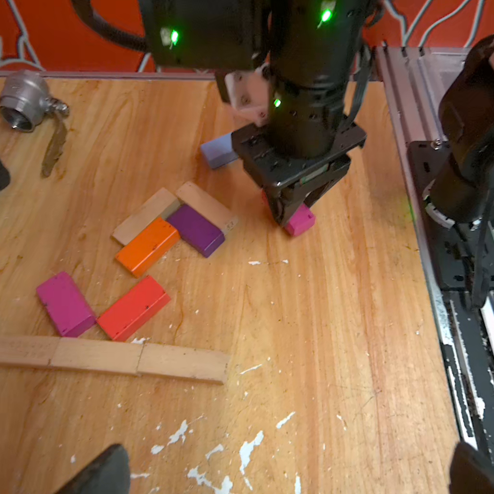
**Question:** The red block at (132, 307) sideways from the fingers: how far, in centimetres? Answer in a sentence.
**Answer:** With respect to the gripper tips, the lateral displacement of the red block at (132, 307) is 14.8 cm left.

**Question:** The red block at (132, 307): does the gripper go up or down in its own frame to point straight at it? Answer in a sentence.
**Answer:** For pointing at the red block at (132, 307), the required vertical shift in the tool frame is down.

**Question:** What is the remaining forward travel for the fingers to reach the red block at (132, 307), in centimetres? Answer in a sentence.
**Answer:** For the fingertips to be even with the red block at (132, 307), the arm must advance 19.7 cm.

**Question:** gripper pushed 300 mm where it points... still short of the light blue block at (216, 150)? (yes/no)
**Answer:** yes

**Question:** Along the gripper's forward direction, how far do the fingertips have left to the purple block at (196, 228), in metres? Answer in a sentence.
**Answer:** Ignoring sideways offset, the purple block at (196, 228) is ahead of the fingertips along the gripper's pointing direction by 0.269 m.

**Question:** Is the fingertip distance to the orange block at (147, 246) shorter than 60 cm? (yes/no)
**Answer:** yes

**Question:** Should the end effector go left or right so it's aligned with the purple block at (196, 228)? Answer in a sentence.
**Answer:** Aligning the TCP with the purple block at (196, 228) requires a shift to the left.

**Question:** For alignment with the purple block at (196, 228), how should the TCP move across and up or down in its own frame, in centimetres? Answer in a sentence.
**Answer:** To center the purple block at (196, 228) on the tool axis, the gripper moves 10.0 cm left and 2.6 cm down.

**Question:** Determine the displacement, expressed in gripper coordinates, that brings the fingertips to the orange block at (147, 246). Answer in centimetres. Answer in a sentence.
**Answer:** The hand-frame displacement from the fingertips to the orange block at (147, 246) is 14.8 cm left, 3.7 cm down and 25.1 cm forward.

